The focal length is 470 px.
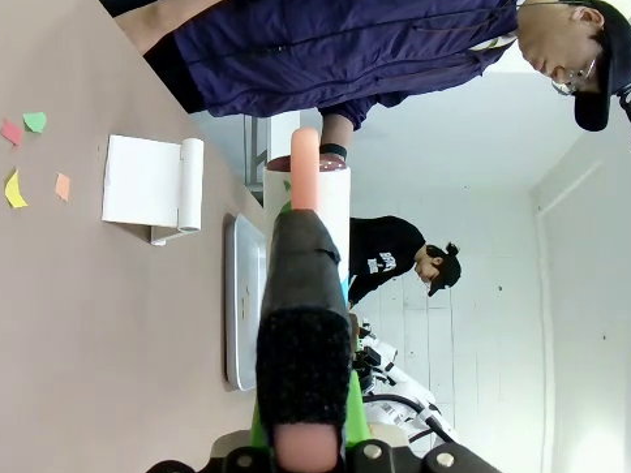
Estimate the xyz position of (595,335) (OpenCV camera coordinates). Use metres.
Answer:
(2.221, 0.728, 3.223)

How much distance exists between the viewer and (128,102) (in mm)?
543

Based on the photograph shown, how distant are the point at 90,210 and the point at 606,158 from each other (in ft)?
12.257

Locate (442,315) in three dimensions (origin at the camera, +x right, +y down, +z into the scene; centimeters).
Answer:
(114.9, 69.9, 408.9)

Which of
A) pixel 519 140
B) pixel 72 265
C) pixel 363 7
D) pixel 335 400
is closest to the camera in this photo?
pixel 335 400

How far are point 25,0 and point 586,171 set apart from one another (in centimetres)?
402.3

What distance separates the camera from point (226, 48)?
0.764 m

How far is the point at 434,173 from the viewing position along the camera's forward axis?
168.01 inches

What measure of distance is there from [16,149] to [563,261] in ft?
13.914

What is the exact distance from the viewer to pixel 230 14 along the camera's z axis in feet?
2.393

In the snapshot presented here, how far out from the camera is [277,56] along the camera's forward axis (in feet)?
2.554

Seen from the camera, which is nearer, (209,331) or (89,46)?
(89,46)

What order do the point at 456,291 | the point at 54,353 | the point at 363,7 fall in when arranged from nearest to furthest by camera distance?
the point at 54,353
the point at 363,7
the point at 456,291

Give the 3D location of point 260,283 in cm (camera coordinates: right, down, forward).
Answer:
(-13.8, 11.6, 116.3)

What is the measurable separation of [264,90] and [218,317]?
42.9cm

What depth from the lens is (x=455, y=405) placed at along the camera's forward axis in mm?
3868

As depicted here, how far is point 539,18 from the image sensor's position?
777 millimetres

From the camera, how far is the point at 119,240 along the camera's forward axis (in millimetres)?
512

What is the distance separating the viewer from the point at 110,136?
0.496m

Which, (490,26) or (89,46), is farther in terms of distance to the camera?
(490,26)

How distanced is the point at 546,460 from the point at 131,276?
434.2 centimetres

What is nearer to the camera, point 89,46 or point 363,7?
point 89,46

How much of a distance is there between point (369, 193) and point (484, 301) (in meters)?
1.468
